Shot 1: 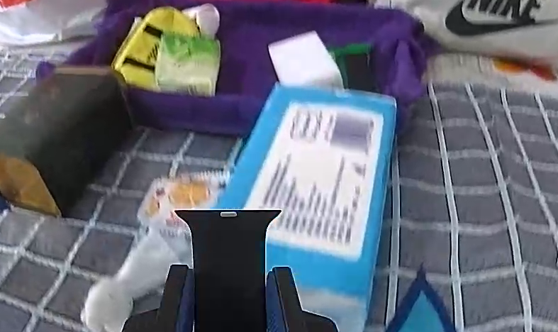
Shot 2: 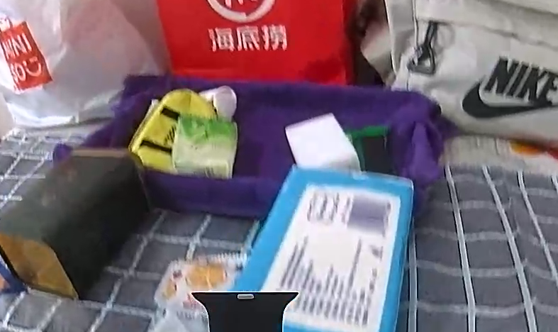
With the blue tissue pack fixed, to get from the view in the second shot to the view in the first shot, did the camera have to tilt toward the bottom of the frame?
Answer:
yes
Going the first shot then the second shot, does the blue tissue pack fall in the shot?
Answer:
yes
